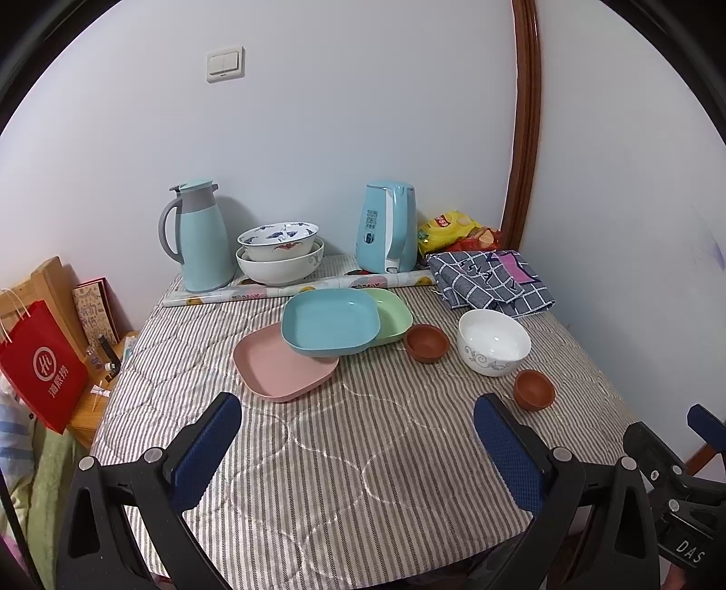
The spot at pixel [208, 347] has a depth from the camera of 426 mm.
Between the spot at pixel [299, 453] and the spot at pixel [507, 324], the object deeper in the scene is the spot at pixel [507, 324].
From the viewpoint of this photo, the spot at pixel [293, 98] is 487 mm away.
